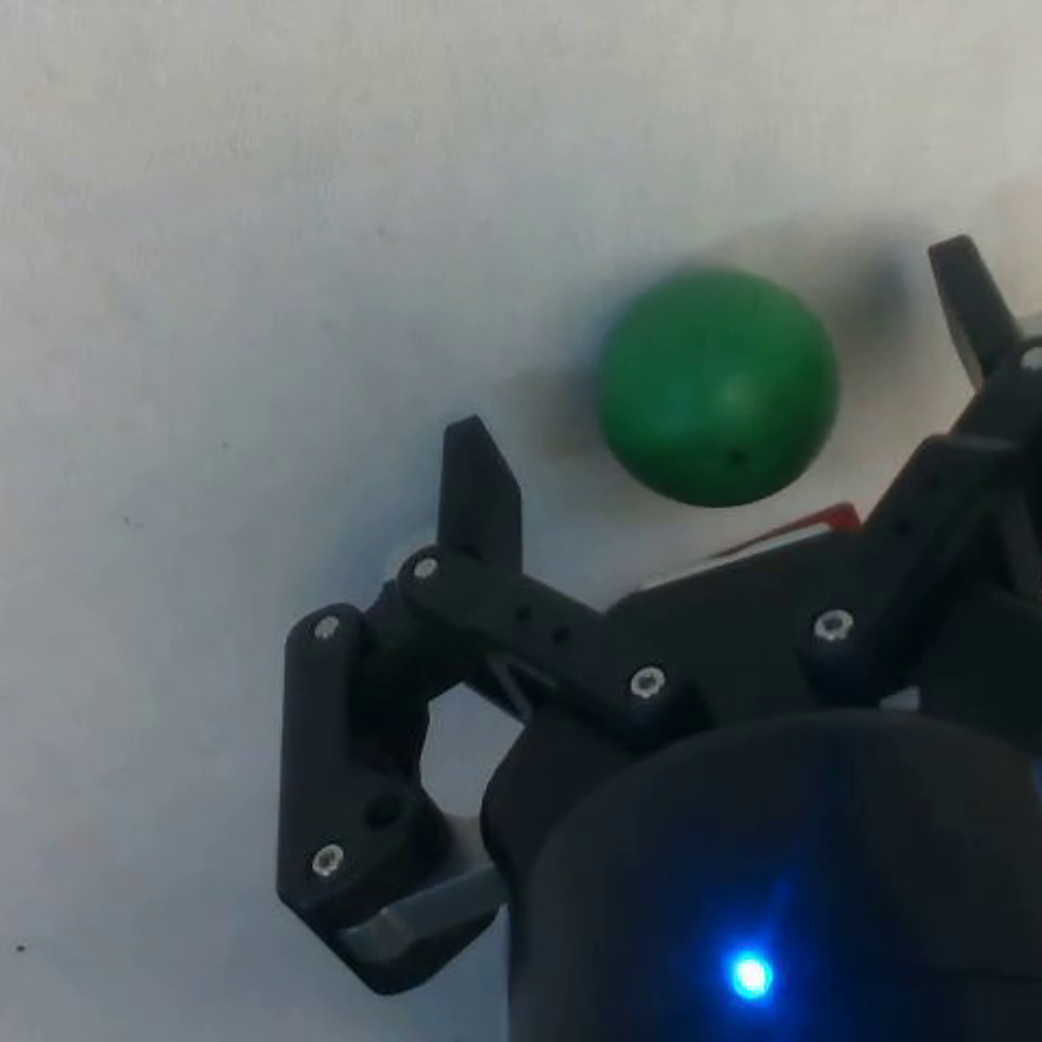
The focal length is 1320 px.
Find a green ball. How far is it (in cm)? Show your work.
Location: (717, 367)
Edges: (600, 388), (836, 388)
Apparent size = 836 − 600 = 236 px
True size ≈ 4.2 cm
Depth = focal length × true size / apparent size = 1320 × 4.2 / 236 = 23.5 cm
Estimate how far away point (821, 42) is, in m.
0.228
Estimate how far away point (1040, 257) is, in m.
0.256
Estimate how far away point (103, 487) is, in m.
0.274
